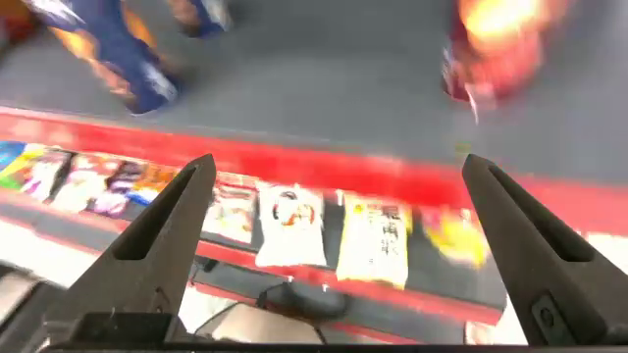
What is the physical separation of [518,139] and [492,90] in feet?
0.175

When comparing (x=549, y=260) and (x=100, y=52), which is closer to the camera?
(x=549, y=260)

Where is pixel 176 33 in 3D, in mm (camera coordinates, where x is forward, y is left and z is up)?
(453, 193, 202)

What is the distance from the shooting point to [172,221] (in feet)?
0.281

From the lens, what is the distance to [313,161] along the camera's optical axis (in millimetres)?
315

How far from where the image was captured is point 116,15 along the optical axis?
28.4cm

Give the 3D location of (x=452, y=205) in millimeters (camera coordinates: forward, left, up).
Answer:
(311, -137, -29)

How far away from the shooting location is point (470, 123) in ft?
0.975

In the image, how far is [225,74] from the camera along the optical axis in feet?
1.262

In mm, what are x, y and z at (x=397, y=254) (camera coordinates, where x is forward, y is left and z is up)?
(608, -162, -150)

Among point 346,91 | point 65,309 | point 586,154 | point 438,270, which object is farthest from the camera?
point 438,270

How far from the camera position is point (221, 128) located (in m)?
0.337

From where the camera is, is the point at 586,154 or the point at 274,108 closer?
the point at 586,154

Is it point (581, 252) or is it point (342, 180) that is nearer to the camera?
point (581, 252)

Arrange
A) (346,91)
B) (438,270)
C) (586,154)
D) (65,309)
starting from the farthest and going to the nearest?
(438,270), (346,91), (586,154), (65,309)

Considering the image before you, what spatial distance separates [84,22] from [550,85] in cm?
42.7

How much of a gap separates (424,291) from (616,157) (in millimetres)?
443

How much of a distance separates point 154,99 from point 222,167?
10.9 cm

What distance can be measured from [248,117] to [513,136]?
0.255 metres

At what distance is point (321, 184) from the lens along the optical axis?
334 mm

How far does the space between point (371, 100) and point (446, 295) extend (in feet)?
1.546

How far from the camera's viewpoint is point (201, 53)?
415 millimetres

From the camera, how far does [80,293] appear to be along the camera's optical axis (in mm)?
66
